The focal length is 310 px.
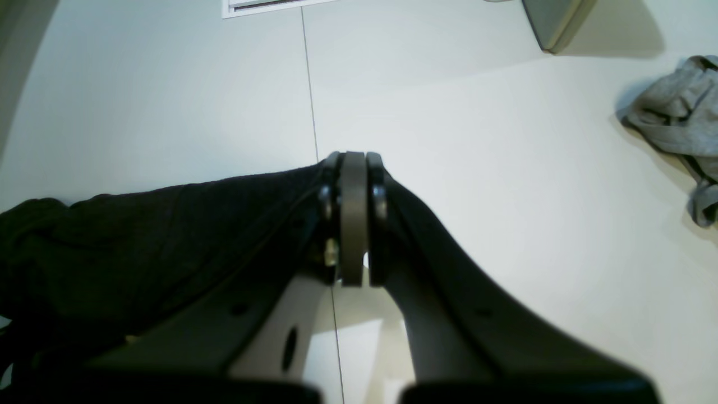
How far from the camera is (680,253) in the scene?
0.933ft

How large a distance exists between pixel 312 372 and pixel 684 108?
0.447m

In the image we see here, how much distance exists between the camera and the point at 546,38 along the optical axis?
0.378m

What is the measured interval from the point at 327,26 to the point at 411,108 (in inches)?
7.01

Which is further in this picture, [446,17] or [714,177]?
[446,17]

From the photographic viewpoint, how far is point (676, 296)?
10.68 inches

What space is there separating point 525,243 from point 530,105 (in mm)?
168

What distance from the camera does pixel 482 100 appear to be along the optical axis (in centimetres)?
36.4

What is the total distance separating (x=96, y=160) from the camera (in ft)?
1.189

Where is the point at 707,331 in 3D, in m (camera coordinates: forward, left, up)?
(0.260, -0.301, -0.112)

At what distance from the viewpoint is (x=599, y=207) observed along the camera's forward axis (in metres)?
0.306

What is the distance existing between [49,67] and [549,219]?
2.203ft

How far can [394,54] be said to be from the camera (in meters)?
0.397

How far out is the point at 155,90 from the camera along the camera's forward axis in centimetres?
39.8

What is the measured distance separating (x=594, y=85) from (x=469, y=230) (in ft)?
0.808

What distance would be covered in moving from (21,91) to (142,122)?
0.206m

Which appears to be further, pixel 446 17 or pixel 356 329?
pixel 446 17

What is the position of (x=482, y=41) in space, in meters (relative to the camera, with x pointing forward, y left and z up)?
(0.399, -0.159, 0.210)

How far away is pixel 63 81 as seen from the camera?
0.415m

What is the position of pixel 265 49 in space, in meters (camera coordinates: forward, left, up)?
(0.414, 0.127, 0.207)
